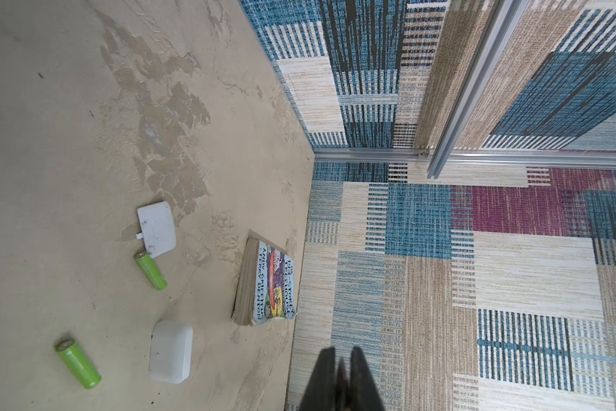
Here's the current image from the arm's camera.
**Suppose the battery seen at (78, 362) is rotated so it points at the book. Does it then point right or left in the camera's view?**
right

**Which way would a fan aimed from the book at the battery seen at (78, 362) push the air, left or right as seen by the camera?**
left

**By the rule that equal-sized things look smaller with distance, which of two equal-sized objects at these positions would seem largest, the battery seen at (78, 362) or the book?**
the battery

